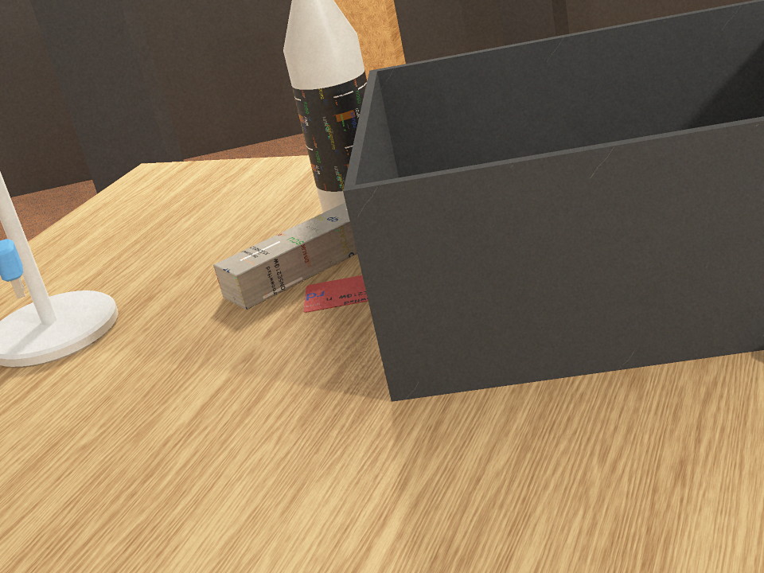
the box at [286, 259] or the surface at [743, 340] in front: The surface at [743, 340].
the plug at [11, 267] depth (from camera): 76.9 centimetres.
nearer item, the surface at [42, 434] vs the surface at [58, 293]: The surface at [42, 434].
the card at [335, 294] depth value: 92.4 centimetres.
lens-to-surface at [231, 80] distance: 427.3 centimetres.
